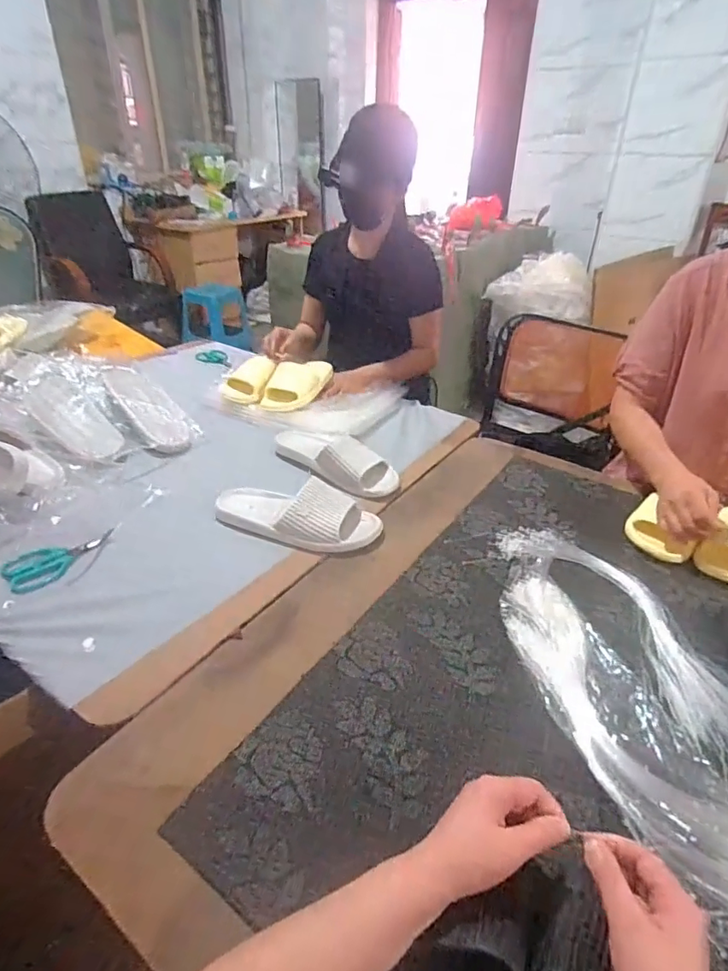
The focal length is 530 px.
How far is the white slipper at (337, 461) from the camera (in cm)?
101.8
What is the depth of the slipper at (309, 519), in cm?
86.0
